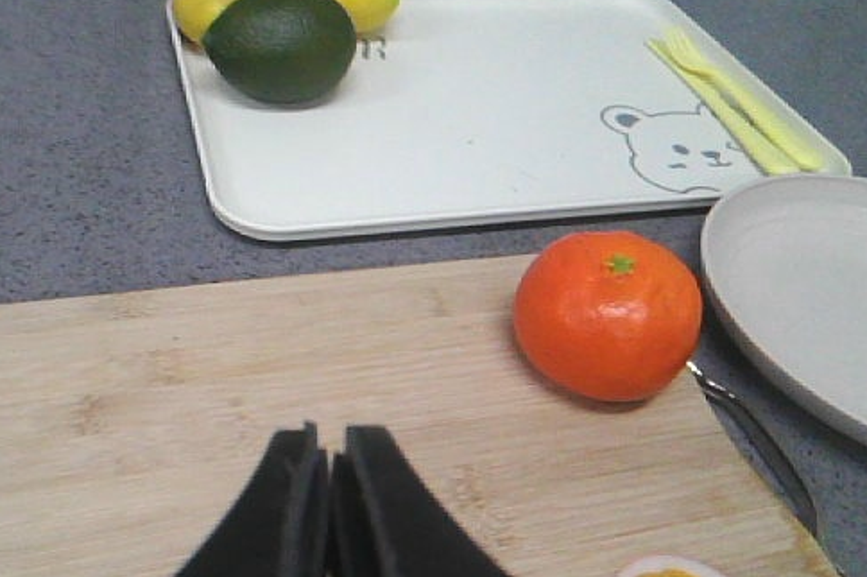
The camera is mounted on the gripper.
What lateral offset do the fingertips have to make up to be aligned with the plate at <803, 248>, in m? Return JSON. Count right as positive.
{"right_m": 0.256}
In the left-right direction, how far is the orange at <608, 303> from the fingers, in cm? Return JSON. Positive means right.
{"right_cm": 10.8}
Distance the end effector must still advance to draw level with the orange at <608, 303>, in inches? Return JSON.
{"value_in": 8.3}
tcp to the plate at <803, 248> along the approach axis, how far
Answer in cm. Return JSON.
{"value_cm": 34.7}
